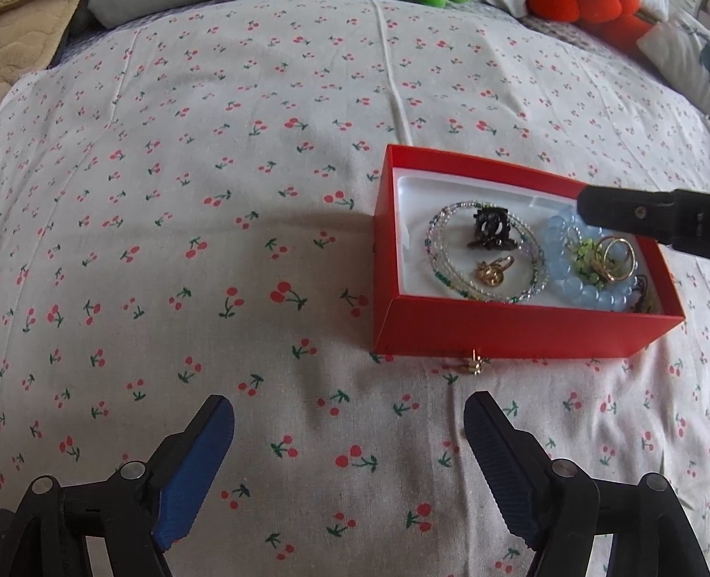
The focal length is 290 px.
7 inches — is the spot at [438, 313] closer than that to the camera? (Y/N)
Y
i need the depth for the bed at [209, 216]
8.1 inches
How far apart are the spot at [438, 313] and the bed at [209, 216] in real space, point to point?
6.1 inches
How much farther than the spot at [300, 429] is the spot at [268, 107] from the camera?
4.5 inches
